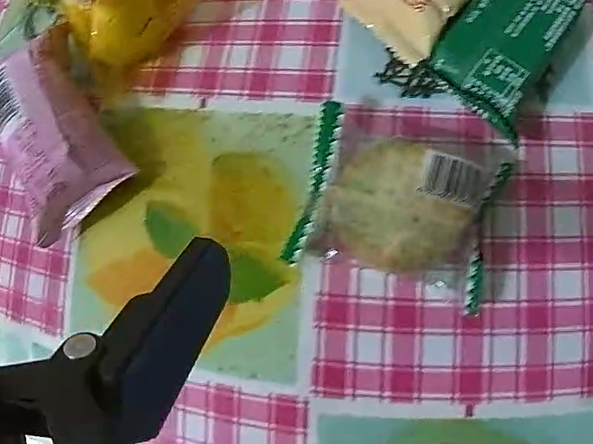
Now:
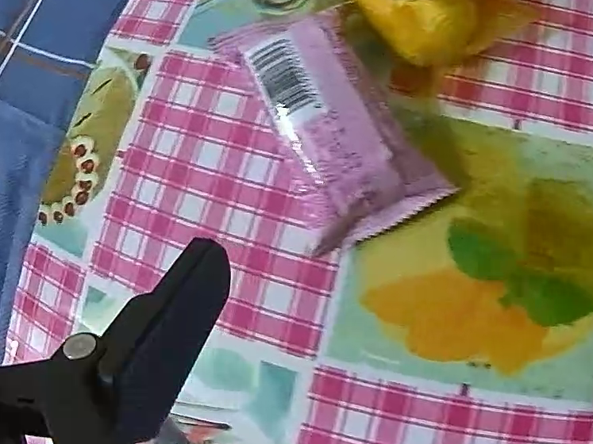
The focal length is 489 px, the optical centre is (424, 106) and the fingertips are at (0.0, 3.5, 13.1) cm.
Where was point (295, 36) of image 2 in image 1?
[11, 62]
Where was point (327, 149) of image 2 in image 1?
[25, 151]
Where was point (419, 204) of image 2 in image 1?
[106, 191]
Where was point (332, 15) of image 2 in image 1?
[41, 37]
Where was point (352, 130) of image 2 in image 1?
[41, 132]
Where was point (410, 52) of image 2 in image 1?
[98, 55]
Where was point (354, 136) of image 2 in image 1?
[43, 137]
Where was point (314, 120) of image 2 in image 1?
[18, 129]
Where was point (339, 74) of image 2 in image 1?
[35, 86]
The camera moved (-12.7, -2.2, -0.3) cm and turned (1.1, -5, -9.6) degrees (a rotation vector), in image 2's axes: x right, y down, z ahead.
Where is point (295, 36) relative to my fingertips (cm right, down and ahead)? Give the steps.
In image 1: (11, 62)
Lens distortion: too large to triangulate
Depth ≈ 19.5 cm
Right of the camera ≈ -5.3 cm
Down from the camera ≈ -2.9 cm
From the fingertips = (right, down, depth) - fingertips = (-5.3, -2.9, 19.5) - (0.0, 3.5, 13.1) = (-5.3, -6.4, 6.4) cm
Between the fingers? no
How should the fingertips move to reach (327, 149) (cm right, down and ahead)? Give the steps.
In image 1: (25, 151)
Lens distortion: too large to triangulate
Depth ≈ 18.0 cm
Right of the camera = (x - centre x) × depth / focal length = (327 - 424) × 18.0 / 489 = -3.6 cm
Down from the camera = (y - centre y) × depth / focal length = (149 - 106) × 18.0 / 489 = 1.6 cm
From the fingertips = (right, down, depth) - fingertips = (-3.6, 1.6, 18.0) - (0.0, 3.5, 13.1) = (-3.6, -1.9, 4.9) cm
Between the fingers? no
